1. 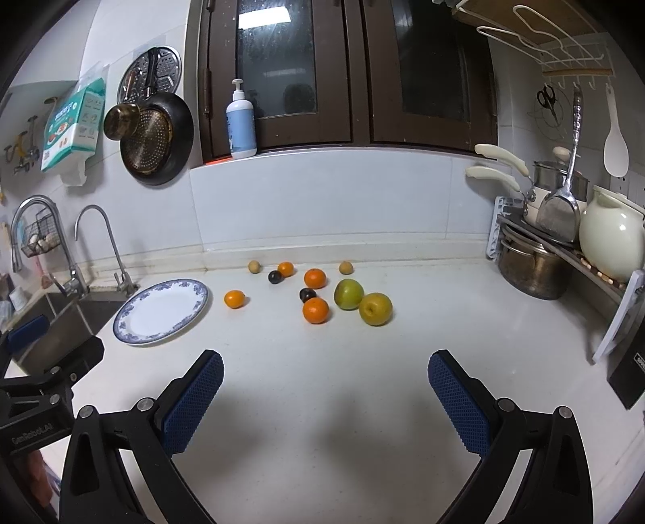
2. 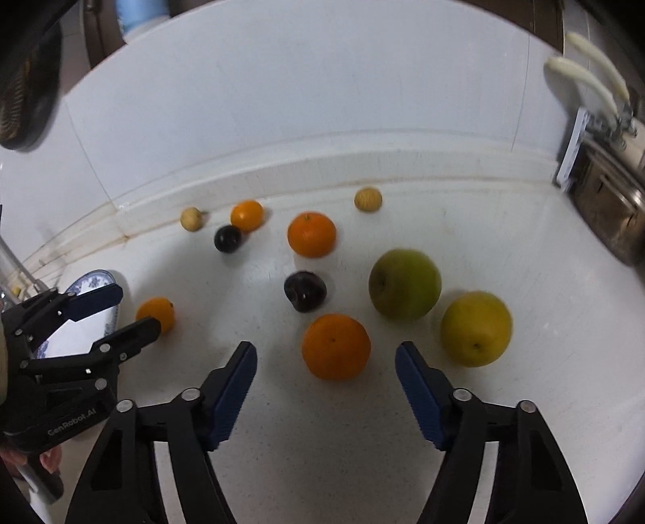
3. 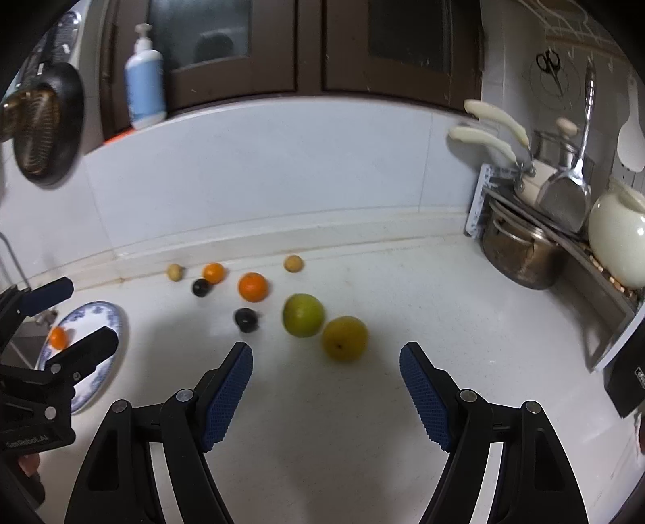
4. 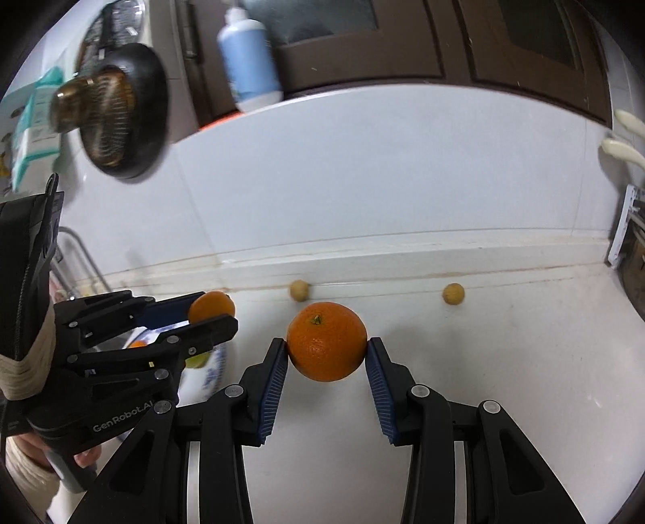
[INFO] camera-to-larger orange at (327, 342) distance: 108 mm
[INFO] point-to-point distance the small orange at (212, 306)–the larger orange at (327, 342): 88 mm
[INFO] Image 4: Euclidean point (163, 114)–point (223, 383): 341 mm
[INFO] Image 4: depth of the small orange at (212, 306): 151 mm
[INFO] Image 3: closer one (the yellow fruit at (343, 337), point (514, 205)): the yellow fruit at (343, 337)
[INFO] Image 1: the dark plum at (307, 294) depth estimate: 411 mm
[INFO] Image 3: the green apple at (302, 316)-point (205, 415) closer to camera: point (205, 415)
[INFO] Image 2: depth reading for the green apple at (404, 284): 141 mm
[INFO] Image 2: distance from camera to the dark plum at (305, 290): 167 mm
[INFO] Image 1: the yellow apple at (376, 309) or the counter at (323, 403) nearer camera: the counter
